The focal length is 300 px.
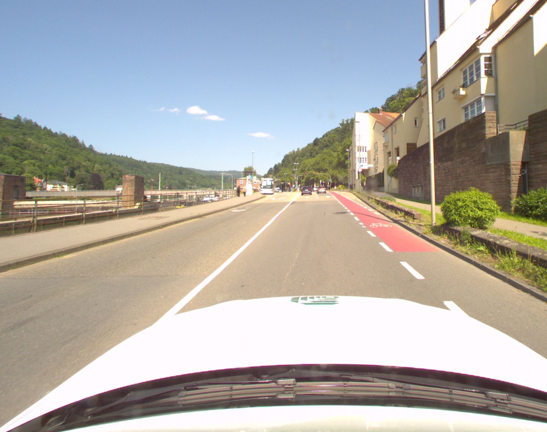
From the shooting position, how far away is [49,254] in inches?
305

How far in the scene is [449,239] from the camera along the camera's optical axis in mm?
6982

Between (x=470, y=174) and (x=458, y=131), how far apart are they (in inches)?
99.1

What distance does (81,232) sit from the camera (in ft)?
35.2

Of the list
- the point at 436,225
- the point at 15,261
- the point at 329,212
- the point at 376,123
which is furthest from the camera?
the point at 376,123

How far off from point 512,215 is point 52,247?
13.5 metres

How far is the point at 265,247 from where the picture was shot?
7715mm

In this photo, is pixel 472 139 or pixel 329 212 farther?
pixel 329 212

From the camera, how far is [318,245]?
7.51 m

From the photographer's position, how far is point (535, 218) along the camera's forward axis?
8.15m

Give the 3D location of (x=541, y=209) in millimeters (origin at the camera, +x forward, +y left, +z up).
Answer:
(7781, -7876, 149)

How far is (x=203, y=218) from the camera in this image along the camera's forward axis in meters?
16.3

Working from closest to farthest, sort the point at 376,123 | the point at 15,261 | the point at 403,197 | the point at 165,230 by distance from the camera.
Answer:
the point at 15,261 → the point at 165,230 → the point at 403,197 → the point at 376,123

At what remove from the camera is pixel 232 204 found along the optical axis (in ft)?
85.4

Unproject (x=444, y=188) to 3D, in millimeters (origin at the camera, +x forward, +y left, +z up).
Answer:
(16227, -10083, 1562)

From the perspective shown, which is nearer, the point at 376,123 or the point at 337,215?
the point at 337,215

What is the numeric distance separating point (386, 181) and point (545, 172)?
33.0 metres

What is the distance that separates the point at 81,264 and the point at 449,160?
54.7 feet

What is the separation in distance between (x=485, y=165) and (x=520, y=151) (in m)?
1.79

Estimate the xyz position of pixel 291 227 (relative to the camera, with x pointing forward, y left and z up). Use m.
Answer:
(10.95, -0.71, -0.39)

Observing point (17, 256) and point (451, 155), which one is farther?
point (451, 155)

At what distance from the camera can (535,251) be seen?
4.26m

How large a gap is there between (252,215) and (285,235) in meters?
8.01
